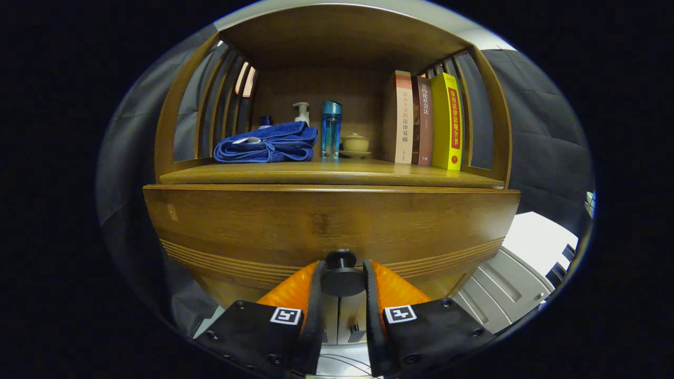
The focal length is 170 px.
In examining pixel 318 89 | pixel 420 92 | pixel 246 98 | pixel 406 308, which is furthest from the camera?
pixel 318 89

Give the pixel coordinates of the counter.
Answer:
(337, 172)

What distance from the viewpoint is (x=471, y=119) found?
25.3 centimetres

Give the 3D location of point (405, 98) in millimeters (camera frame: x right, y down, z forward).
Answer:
(148, -261, 316)

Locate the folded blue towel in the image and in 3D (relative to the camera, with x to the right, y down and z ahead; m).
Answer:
(268,142), at (-0.116, -0.098, 0.245)

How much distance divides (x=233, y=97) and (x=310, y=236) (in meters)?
0.445

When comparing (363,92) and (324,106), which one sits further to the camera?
(363,92)

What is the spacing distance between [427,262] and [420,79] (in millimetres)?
459

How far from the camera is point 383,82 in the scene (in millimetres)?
445

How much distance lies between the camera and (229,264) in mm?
149

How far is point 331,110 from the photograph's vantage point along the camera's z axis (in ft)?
1.332

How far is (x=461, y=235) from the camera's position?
0.572 feet

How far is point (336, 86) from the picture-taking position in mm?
439

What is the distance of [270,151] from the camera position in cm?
24.8

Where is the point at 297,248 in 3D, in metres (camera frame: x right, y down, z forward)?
(-0.040, 0.054, 0.148)

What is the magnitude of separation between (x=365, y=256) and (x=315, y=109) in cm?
48.7

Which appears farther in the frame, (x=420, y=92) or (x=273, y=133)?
(x=420, y=92)

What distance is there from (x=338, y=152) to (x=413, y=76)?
0.332 m

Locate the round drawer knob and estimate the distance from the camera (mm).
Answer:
[342,279], 115 mm

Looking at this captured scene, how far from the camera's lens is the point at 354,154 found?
1.441 ft
